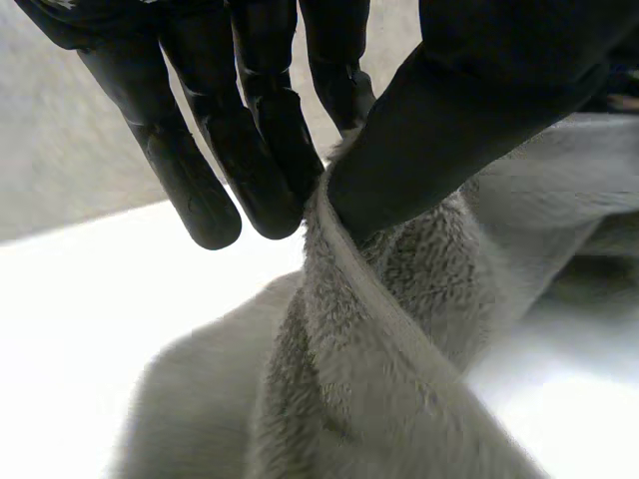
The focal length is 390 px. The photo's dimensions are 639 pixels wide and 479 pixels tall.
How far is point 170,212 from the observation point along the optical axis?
0.631 m

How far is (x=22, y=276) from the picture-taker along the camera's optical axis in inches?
20.44

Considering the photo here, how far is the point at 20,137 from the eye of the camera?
571 millimetres

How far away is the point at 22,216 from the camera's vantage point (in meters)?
0.603

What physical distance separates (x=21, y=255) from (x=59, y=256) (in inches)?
2.36

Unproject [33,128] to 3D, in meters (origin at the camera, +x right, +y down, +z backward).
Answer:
(-0.425, -0.170, -0.575)

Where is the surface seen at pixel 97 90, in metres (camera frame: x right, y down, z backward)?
(-0.342, -0.234, -0.596)

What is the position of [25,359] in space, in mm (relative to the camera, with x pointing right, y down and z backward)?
(-306, 121, -403)

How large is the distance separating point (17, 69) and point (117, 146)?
0.510 feet

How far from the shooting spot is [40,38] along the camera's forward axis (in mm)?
548

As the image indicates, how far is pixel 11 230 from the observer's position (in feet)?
1.973

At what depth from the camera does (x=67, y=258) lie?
0.548m

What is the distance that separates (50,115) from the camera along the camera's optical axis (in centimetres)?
57.9

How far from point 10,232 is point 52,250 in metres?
0.100

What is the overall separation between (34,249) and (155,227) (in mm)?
179

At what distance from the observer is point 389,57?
82.0cm
